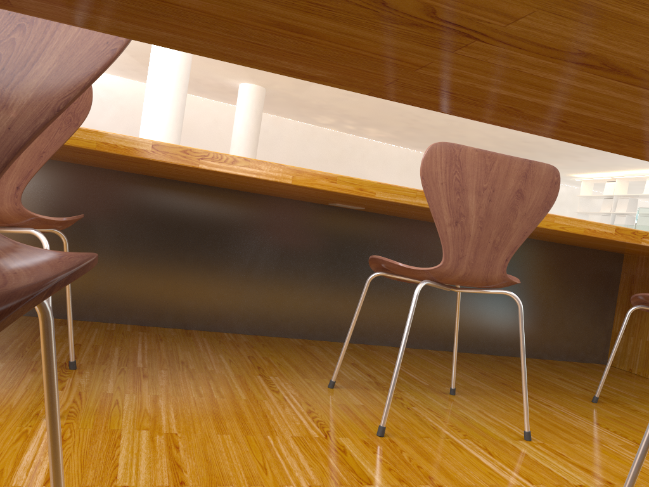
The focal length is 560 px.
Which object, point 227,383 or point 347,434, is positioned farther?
point 227,383

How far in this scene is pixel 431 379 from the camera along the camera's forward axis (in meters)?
1.93

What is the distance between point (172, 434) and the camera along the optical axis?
3.68 feet

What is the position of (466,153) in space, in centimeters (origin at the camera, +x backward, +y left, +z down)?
(-131, -33, -21)

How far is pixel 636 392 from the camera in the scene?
7.30ft

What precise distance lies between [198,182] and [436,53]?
1817 mm

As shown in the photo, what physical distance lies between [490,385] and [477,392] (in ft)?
0.50

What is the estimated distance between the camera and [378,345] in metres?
2.40

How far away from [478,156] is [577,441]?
0.80 m

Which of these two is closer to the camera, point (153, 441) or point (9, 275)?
point (9, 275)

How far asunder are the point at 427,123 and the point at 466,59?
31.2ft

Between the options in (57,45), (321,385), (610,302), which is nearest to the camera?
(57,45)

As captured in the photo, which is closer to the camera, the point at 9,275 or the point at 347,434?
the point at 9,275

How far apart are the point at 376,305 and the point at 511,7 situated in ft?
7.11

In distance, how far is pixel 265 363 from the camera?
1.81 metres

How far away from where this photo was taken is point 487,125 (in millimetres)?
8908

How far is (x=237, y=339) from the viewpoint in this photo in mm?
2107

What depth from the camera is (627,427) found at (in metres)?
1.68

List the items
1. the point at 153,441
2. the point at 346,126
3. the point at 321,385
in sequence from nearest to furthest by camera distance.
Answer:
the point at 153,441 → the point at 321,385 → the point at 346,126

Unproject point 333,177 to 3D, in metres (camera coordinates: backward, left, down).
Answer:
(-1.53, -0.02, -0.18)

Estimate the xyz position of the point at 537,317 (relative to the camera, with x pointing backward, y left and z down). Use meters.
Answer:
(-2.65, -1.00, 0.35)

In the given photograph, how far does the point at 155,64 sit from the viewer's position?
19.2 ft

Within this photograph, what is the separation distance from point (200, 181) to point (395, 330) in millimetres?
1051
